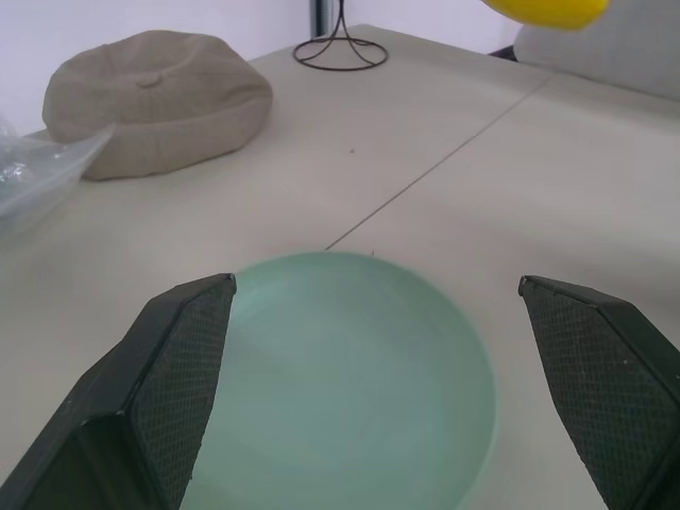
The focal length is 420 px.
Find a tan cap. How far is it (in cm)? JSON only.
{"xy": [160, 100], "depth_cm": 43.9}
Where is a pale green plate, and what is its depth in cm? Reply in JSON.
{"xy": [351, 384], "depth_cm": 24.6}
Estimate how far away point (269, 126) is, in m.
0.505
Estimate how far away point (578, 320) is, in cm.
7.9
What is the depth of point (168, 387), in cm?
6.6
